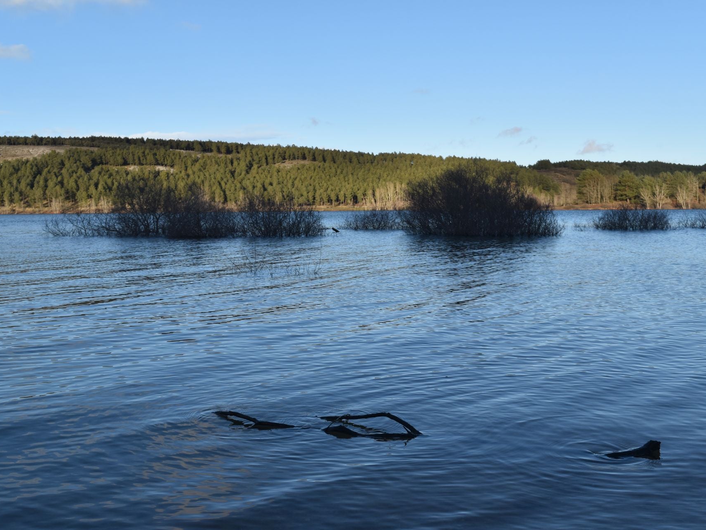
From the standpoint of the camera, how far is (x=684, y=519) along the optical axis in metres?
6.49

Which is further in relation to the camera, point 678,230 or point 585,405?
point 678,230

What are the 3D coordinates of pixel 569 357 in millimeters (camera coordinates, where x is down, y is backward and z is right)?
(1927, -13636, 4488)

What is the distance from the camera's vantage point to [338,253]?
45.4 metres

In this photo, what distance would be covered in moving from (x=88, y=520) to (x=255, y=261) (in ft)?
99.4

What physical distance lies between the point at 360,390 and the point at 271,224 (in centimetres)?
5516

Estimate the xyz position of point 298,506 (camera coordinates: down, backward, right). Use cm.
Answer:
(247, -673, -56)

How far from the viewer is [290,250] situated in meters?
47.7

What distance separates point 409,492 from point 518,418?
3.09 meters

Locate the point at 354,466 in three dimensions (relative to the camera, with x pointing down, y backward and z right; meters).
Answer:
(2.41, -7.84, 0.02)

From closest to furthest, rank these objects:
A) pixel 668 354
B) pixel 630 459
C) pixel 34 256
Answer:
1. pixel 630 459
2. pixel 668 354
3. pixel 34 256

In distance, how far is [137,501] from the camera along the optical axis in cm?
687

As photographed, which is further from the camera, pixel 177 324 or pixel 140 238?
pixel 140 238

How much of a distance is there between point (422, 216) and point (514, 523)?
198 ft

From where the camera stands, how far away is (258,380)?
39.1 feet

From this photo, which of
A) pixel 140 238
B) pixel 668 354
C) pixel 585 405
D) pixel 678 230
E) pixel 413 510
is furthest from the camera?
pixel 678 230

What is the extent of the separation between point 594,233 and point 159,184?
4967 cm

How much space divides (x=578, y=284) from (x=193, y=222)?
44260mm

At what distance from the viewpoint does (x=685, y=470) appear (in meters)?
7.69

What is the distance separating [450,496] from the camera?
6983 mm

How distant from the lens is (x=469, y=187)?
2383 inches

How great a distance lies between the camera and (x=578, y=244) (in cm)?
5314

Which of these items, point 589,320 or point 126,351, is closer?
point 126,351
